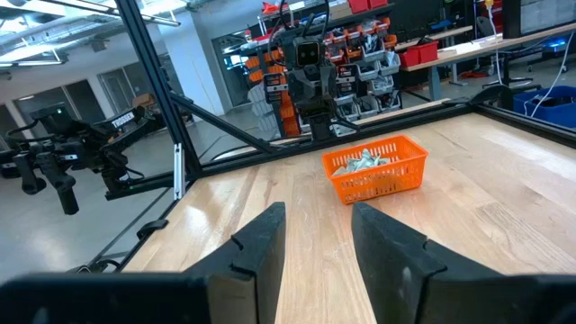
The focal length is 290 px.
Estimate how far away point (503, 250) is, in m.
0.30
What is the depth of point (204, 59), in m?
4.99
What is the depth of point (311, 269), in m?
0.35
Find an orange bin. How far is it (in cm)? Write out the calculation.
Location: (391, 178)
Edge pixels: (330, 179), (426, 157)
Apparent size = sqrt((426 - 330)**2 + (179 - 157)**2) = 98 px
Actual size ~ 14.2 cm
Distance = focal length * actual size / apparent size = 290 * 14.2 / 98 = 42.0 cm
